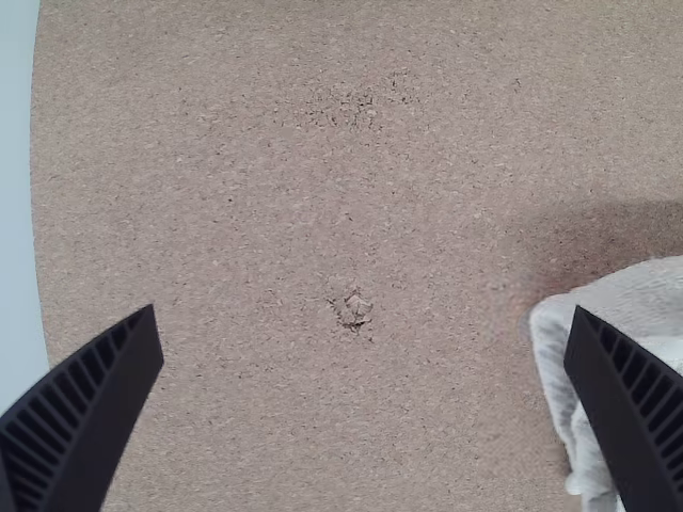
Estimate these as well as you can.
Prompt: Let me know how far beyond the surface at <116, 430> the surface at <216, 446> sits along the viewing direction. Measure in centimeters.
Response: 9.8

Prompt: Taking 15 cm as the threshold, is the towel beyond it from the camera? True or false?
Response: True

